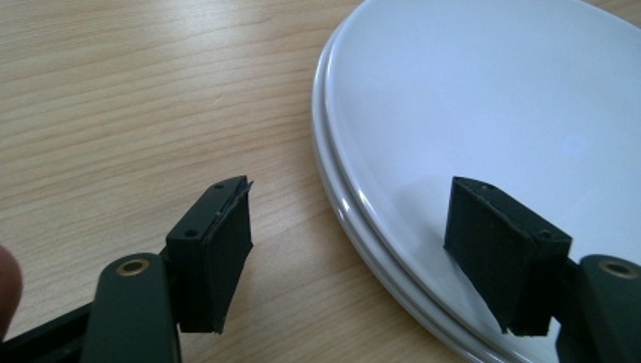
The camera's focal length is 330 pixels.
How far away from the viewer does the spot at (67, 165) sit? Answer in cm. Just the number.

12.1

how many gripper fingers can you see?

Two gripper fingers are visible.

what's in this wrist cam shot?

Two stacked white plates sit on a light wood-grain surface, with black gripper fingers on either side of the rim.

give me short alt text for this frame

Gripper at the edge of stacked white plates

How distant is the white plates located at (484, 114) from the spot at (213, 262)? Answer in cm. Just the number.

13.6

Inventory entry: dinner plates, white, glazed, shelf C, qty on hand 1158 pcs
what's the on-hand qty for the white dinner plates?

The on-hand quantity is 1158 pcs.

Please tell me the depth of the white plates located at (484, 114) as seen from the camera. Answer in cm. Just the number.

15.0

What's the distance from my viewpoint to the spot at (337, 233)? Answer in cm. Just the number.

12.4

